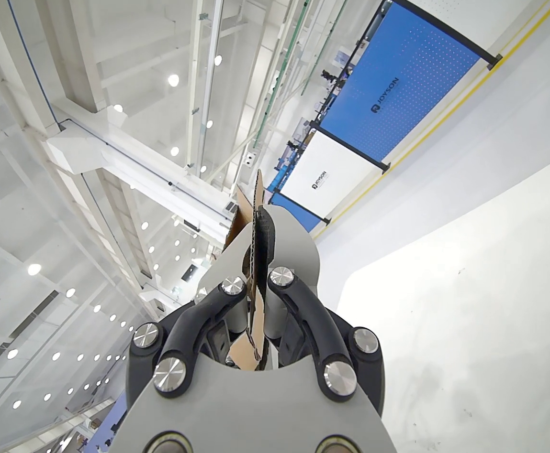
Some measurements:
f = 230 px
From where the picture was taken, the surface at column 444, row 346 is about 13.7 inches away.
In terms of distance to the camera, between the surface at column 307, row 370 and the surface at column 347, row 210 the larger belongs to the surface at column 347, row 210.
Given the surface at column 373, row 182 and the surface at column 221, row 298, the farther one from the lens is the surface at column 373, row 182.
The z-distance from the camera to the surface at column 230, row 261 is 4.1 inches.
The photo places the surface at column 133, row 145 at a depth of 116.7 inches.
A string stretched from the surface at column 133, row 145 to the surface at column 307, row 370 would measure 144.3 inches.
